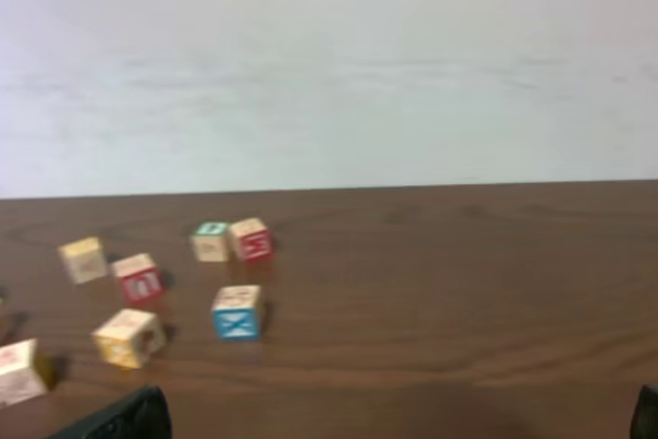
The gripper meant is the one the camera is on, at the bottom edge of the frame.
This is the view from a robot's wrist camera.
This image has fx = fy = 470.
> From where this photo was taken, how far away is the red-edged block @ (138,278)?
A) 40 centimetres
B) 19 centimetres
A
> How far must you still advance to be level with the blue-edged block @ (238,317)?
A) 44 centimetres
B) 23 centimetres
B
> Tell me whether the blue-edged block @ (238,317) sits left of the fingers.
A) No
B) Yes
B
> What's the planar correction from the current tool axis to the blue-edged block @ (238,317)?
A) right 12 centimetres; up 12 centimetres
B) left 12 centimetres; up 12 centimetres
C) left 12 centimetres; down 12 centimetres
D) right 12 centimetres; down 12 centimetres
C
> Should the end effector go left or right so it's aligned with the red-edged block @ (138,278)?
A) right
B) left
B
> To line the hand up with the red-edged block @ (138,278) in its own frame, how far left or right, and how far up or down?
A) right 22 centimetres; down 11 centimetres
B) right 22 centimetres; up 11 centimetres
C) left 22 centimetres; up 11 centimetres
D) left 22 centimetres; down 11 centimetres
D
